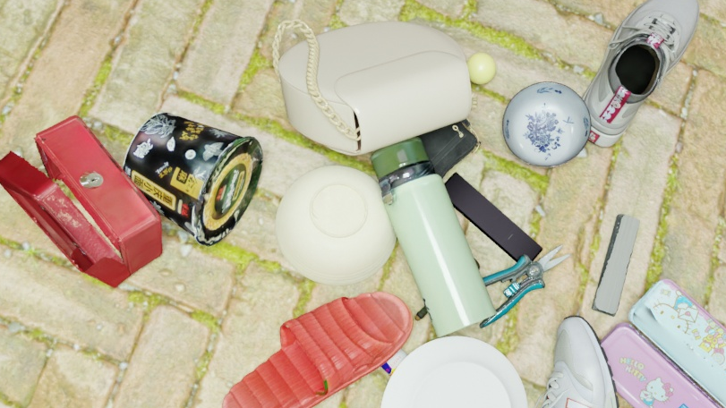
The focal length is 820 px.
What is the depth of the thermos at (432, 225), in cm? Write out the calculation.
Edge pixels: (394, 144), (466, 327)
Actual size across the view: about 23.0 cm
Size in pixels = sqrt((466 - 394)^2 + (327 - 144)^2) = 197 px
Distance from the camera = focal length * actual size / size in pixels = 820 * 23.0 / 197 = 95.7 cm
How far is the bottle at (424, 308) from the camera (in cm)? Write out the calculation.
Edge pixels: (415, 319), (479, 262)
Actual size across the view: about 10.6 cm
Size in pixels = sqrt((479 - 415)^2 + (319 - 262)^2) = 86 px
Distance from the camera = focal length * actual size / size in pixels = 820 * 10.6 / 86 = 101.1 cm
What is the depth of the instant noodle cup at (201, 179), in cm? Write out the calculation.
Edge pixels: (124, 161), (252, 198)
Actual size across the view: about 15.4 cm
Size in pixels = sqrt((252 - 124)^2 + (198 - 161)^2) = 133 px
Distance from the camera = focal length * actual size / size in pixels = 820 * 15.4 / 133 = 94.9 cm
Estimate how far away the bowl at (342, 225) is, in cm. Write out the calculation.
Edge pixels: (275, 232), (394, 233)
Actual size across the view: about 14.3 cm
Size in pixels = sqrt((394 - 275)^2 + (233 - 232)^2) = 119 px
Distance from the camera = focal length * actual size / size in pixels = 820 * 14.3 / 119 = 98.5 cm
